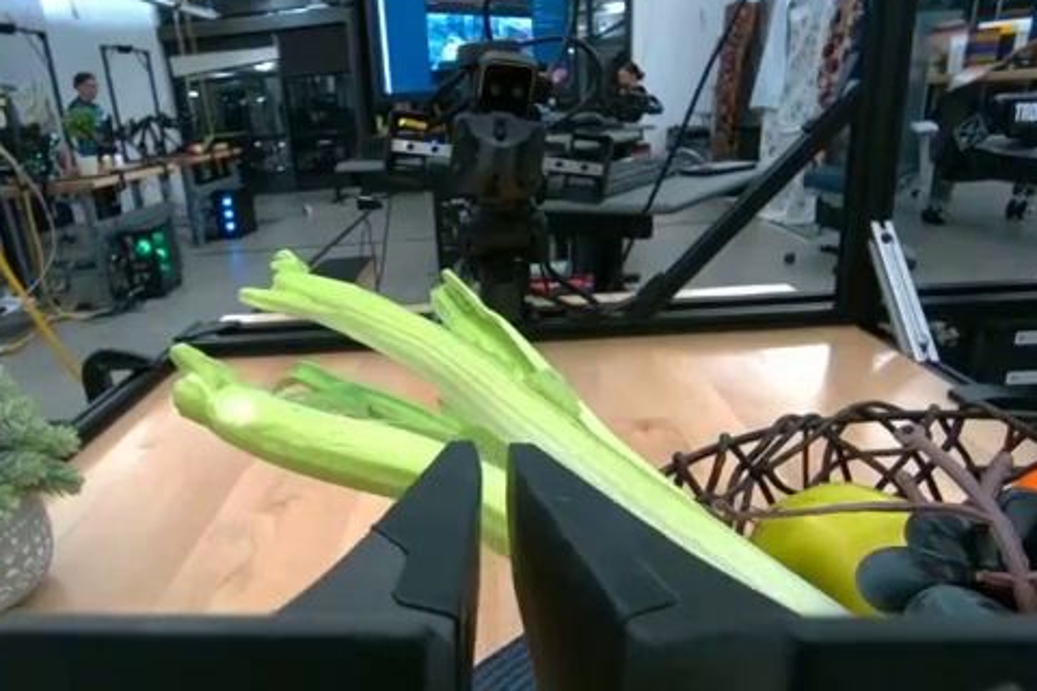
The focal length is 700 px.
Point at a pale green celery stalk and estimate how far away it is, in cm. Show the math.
Pixel: (482, 389)
Opposite edges: (275, 276), (755, 546)
Span in the image = √((755 - 275)² + (546 - 276)²) = 551 px
Real span ≈ 15.1 cm
Distance from the camera = focal length × real span / span in the image = 700 × 15.1 / 551 = 19.2 cm
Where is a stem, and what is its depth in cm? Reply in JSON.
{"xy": [1012, 558], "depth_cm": 15.5}
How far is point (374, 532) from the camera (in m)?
0.077
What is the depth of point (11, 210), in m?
4.537
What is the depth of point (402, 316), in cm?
19.8
